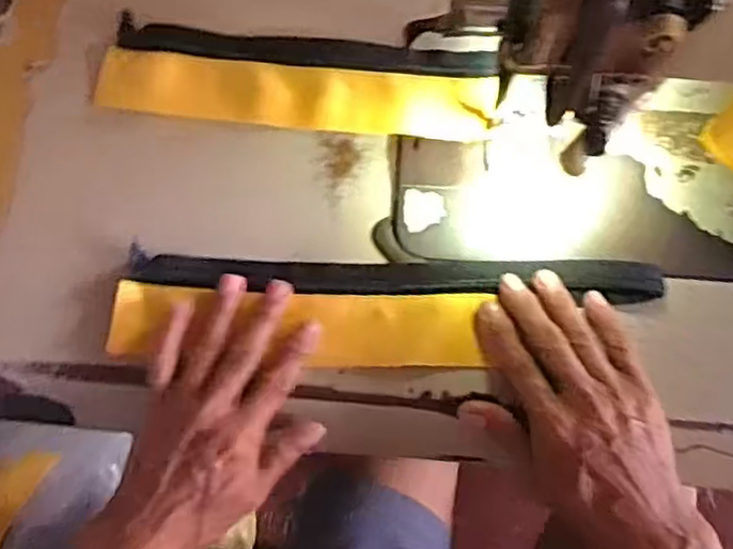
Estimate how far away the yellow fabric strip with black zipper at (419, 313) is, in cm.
46.4
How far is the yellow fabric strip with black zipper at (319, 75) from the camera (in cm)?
50.4
